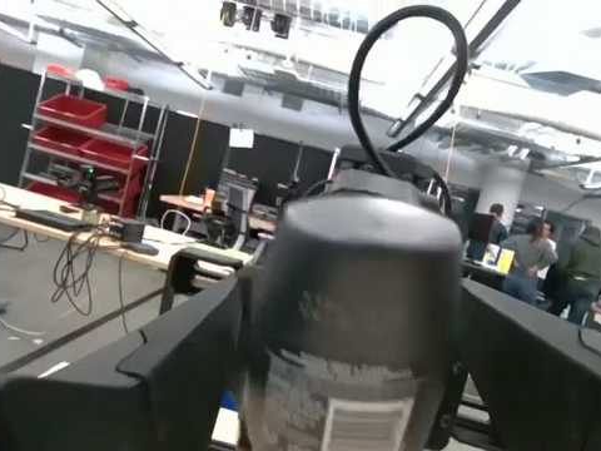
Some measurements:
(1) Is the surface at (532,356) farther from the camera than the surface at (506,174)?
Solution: no
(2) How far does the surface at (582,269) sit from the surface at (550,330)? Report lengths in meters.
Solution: 4.82 m
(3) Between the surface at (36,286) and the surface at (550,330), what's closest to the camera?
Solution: the surface at (550,330)
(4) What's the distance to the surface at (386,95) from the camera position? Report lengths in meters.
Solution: 4.47 m
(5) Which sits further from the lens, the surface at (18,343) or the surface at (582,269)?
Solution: the surface at (582,269)
